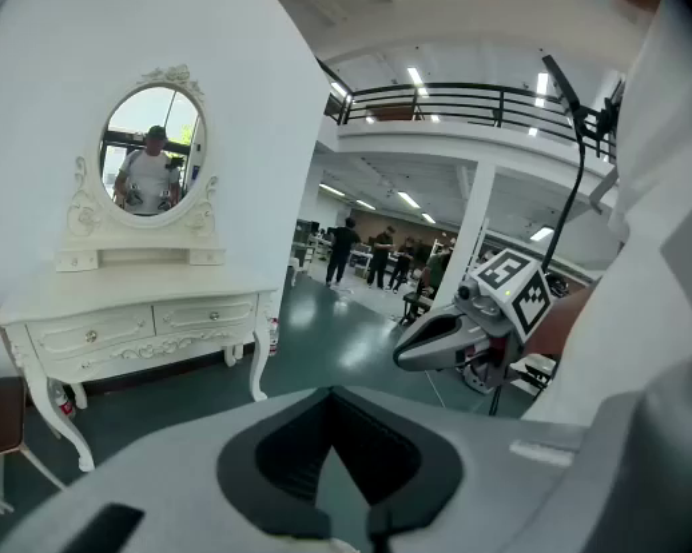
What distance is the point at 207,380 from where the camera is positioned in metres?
1.069

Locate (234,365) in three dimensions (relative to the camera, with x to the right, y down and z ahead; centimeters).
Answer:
(-82.9, 66.4, 128.4)

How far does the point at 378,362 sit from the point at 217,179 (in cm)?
202.2

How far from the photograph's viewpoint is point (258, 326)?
901 millimetres

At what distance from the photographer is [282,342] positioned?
178.9 centimetres

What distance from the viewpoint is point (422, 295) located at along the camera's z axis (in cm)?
287.5

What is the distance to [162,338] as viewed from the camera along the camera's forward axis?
0.530 m

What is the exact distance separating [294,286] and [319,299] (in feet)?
1.742

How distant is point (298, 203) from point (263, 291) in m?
0.813

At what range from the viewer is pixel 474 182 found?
7.387 feet

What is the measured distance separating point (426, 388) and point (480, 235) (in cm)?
193.7

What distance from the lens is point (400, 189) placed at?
478.9 cm

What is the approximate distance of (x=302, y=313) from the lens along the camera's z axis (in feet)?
8.099

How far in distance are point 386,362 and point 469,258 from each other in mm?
1628

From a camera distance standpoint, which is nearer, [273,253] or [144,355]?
[144,355]

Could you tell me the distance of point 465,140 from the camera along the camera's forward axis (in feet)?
7.659

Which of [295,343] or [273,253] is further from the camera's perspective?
[295,343]

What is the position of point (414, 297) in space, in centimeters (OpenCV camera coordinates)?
(95.9, 27.9, 276.0)

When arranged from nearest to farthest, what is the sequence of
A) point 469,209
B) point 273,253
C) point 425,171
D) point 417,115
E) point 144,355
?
point 144,355, point 273,253, point 469,209, point 417,115, point 425,171

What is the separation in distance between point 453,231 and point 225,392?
613.0 cm

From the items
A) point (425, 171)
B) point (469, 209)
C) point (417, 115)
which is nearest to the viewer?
point (469, 209)

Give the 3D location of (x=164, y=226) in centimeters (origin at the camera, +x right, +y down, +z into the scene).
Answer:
(-84.1, -25.8, 72.8)

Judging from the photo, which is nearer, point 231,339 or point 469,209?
point 231,339
